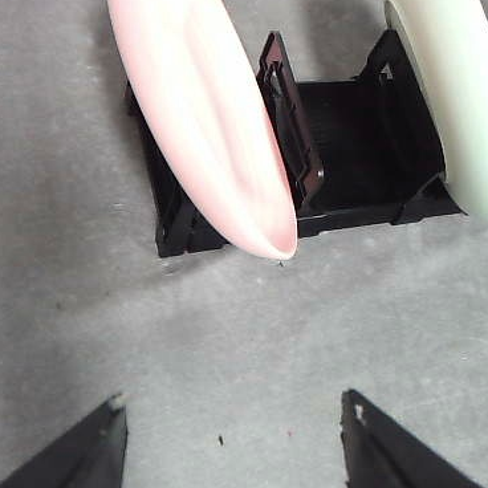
1. Determine the lateral and vertical displacement of the end effector required to align it with the black rack seen at (360, 143) in the gripper's own frame.
0.090 metres right, 0.001 metres up
2. How far does the TCP still need to travel forward to reach the level of the black rack seen at (360, 143)?
0.341 metres
3. For alignment with the pink plate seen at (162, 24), would you move the gripper left or right?
left
4. In the approach direction, what's the distance between the fingertips and the pink plate?
0.155 metres
